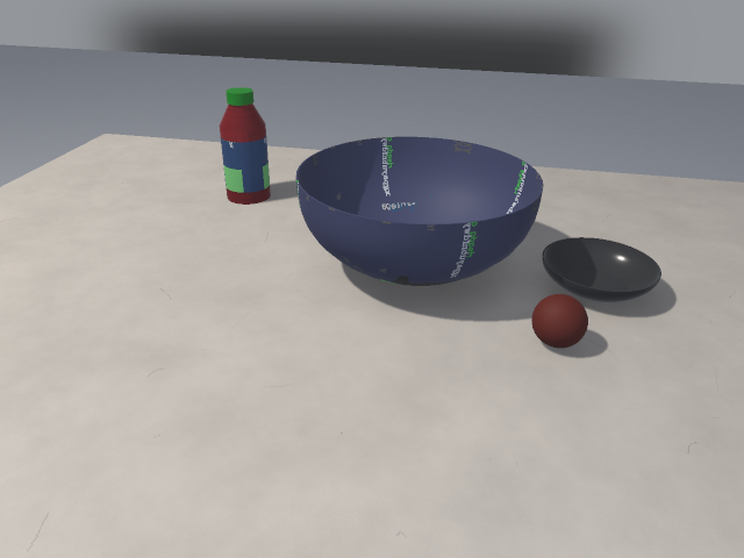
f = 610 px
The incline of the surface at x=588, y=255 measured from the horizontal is 42°.
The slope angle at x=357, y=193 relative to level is 54°.
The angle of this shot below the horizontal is 30°.
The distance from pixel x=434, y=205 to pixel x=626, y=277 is 20.8 cm.
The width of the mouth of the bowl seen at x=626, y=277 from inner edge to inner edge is 10.0 cm.
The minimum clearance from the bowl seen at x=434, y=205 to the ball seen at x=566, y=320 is 5.0 cm.
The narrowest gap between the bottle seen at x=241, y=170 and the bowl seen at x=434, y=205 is 11.8 cm.
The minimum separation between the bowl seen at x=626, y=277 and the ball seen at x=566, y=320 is 3.3 cm.
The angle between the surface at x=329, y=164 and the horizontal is 84°.
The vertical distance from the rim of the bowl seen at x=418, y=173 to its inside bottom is 9.1 cm.
